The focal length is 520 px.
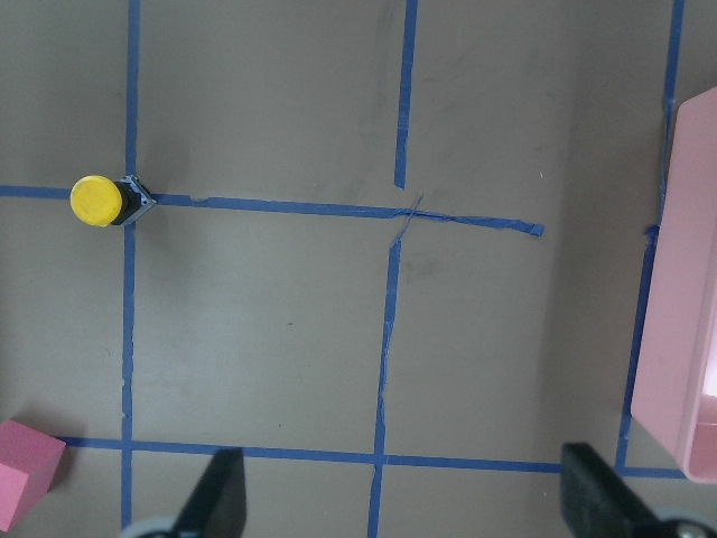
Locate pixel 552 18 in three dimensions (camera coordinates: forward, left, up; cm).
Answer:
(45.4, -16.9, 22.1)

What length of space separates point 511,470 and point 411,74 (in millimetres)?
384

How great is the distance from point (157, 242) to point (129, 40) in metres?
0.18

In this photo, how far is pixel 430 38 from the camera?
1.492 ft

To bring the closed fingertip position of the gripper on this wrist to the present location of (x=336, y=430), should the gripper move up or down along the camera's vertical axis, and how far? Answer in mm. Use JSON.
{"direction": "down", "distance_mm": 96}

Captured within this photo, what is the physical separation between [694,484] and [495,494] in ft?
0.65

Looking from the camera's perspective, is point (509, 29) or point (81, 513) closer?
point (509, 29)

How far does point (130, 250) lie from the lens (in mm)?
477

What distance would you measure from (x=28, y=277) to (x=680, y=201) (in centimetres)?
58.7

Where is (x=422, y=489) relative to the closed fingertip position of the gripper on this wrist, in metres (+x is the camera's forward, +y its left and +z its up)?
(0.348, -0.049, -0.156)

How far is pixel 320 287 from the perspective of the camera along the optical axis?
0.48 meters

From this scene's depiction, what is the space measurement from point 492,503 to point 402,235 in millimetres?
279

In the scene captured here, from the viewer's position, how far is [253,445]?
0.50m

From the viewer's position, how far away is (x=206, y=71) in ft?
1.50

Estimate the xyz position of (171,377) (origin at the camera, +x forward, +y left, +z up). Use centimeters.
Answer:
(49.2, 17.8, -10.1)

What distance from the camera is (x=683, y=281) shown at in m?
0.43

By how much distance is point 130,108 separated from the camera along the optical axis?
46.0 cm

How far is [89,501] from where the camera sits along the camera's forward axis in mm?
507

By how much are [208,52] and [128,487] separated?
16.38 inches

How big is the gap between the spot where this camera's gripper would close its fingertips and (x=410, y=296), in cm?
32.8

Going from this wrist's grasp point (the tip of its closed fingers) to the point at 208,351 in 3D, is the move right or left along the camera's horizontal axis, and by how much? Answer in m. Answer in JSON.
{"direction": "left", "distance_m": 0.154}

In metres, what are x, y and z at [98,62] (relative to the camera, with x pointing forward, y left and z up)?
(0.455, 0.230, 0.183)

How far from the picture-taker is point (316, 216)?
47.4 cm

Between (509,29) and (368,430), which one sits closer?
(509,29)
